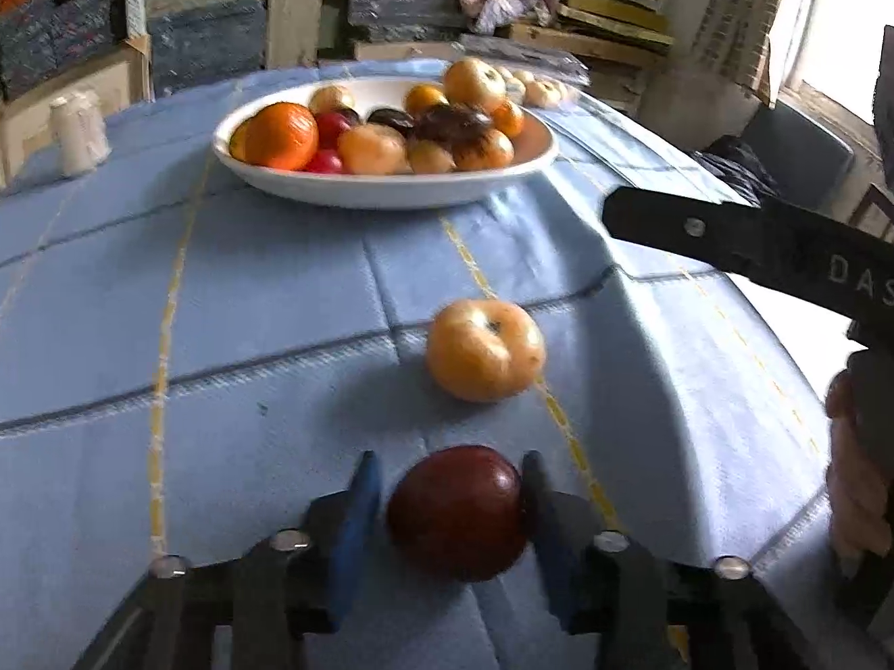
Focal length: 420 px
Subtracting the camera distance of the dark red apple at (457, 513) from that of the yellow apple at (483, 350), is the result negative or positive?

positive

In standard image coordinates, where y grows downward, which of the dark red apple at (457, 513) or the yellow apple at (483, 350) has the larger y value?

the dark red apple

